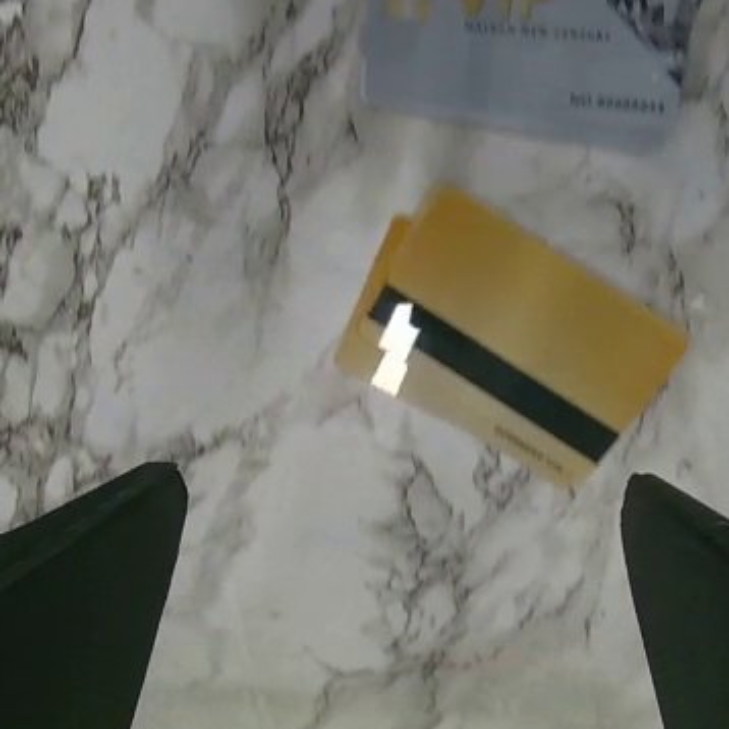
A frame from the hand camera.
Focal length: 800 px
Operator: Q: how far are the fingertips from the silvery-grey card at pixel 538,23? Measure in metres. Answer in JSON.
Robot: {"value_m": 0.14}
